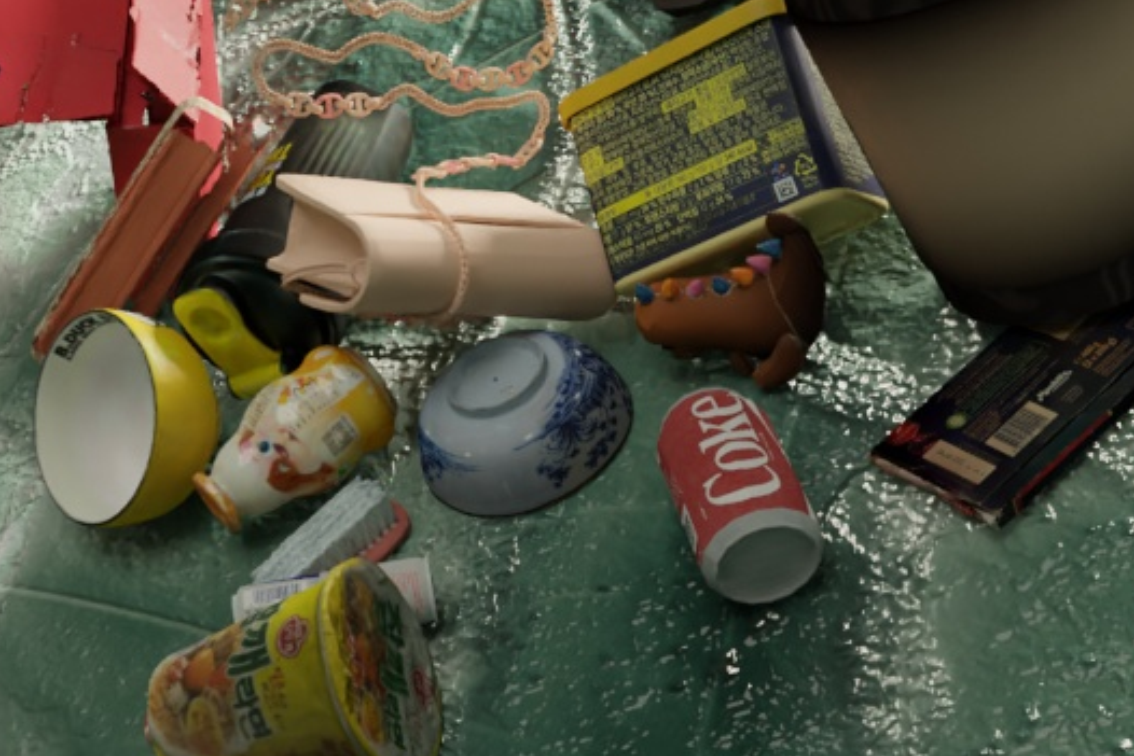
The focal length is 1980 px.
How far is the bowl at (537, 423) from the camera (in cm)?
98.5
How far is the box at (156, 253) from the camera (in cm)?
112.8
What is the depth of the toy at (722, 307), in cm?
93.5
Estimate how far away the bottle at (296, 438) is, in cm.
102.1
